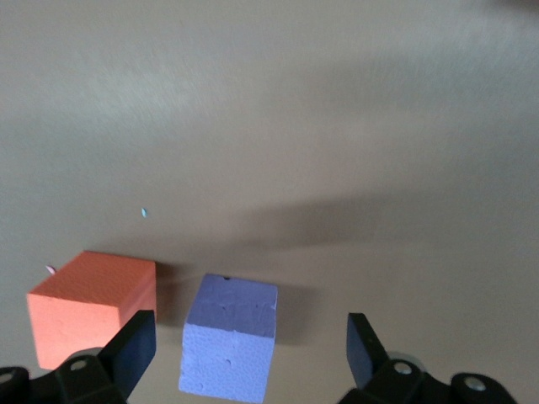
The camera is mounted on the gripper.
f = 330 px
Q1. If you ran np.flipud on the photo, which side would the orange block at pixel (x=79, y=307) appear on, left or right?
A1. left

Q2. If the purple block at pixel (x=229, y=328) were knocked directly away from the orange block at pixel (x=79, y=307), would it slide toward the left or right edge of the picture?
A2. right

